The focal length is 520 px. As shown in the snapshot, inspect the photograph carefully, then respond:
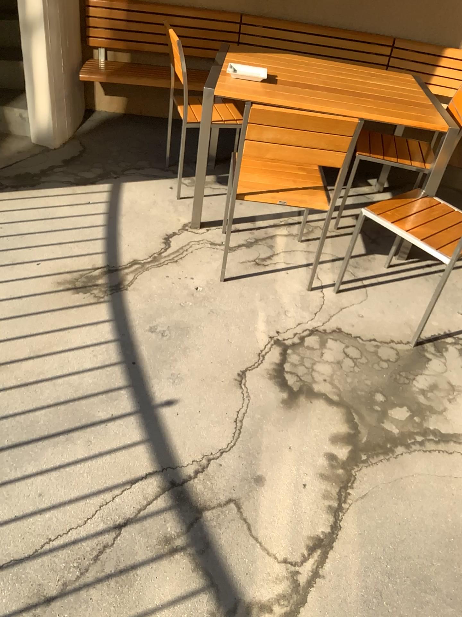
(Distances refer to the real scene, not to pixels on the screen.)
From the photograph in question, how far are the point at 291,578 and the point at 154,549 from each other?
393mm

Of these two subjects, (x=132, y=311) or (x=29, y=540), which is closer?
(x=29, y=540)

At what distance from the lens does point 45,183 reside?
3006 millimetres

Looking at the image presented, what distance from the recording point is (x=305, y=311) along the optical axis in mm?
2400

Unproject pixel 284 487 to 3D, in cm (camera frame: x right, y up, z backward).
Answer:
(17, -58, -166)

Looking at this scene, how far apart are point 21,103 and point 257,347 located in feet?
8.91

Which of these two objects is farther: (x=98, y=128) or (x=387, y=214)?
(x=98, y=128)

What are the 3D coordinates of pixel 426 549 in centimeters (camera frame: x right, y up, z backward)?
(59, -74, -157)

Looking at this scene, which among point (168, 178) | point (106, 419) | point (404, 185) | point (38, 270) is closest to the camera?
point (106, 419)

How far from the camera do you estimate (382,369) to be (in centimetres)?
216

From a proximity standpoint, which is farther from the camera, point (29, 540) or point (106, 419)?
point (106, 419)

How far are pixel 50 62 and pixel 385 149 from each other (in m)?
2.07

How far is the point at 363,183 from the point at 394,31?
1160 millimetres

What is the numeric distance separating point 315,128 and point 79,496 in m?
1.54

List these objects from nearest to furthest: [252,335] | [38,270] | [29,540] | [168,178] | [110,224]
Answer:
[29,540] < [252,335] < [38,270] < [110,224] < [168,178]

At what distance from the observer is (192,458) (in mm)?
1702

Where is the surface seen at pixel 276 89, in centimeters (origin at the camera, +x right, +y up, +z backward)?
(22, 105, -250)

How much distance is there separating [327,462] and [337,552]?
12.1 inches

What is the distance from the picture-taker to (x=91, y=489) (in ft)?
5.14

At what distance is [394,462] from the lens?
5.91 ft

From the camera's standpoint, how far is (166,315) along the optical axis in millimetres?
2234

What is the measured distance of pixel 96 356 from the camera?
1996 millimetres

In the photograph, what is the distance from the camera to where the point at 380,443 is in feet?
6.10
